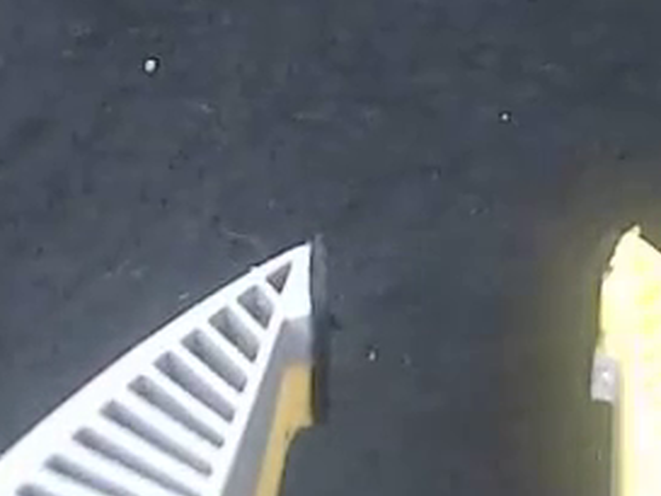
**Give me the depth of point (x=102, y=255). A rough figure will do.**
About 18 cm from the camera.

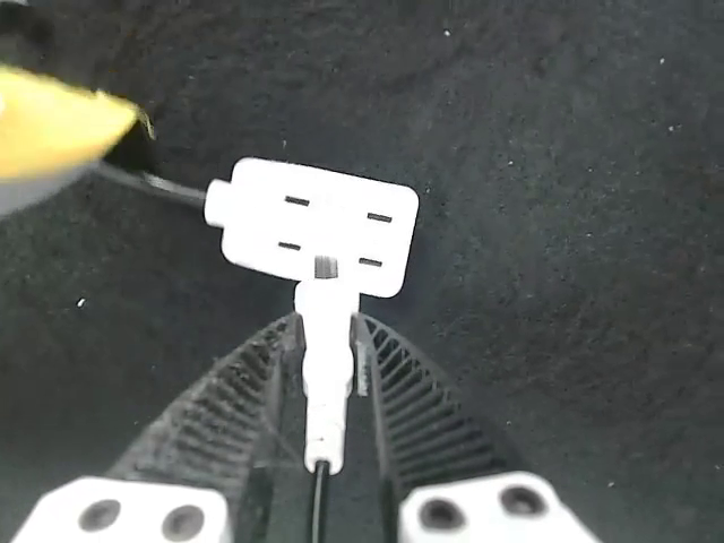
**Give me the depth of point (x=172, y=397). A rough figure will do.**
About 16 cm from the camera.

